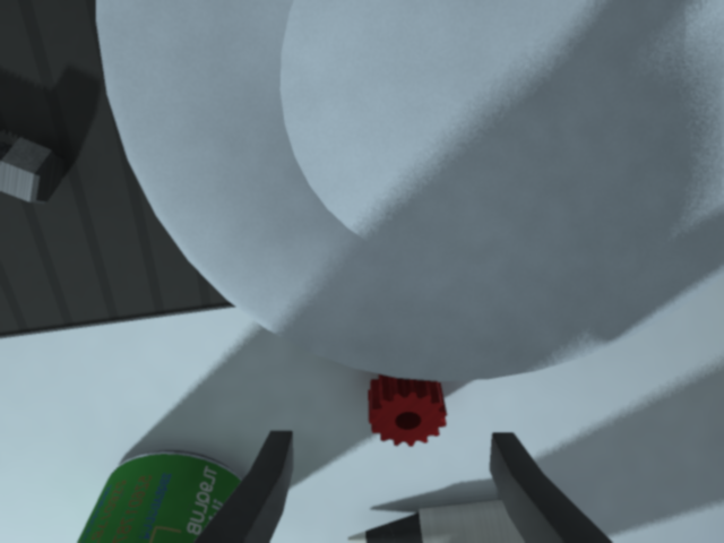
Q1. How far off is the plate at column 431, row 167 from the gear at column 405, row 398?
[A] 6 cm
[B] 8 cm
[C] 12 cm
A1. B

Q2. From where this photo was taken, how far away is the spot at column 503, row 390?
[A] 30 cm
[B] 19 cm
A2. B

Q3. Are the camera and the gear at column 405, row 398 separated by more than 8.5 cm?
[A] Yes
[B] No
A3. A

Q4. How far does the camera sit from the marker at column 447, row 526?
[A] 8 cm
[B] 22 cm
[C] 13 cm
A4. B

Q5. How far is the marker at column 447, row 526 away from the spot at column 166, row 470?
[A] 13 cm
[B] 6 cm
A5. A

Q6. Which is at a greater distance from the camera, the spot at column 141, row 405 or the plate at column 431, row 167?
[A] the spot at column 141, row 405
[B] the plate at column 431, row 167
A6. A

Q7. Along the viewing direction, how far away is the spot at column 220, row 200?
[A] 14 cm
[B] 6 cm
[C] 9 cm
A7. A

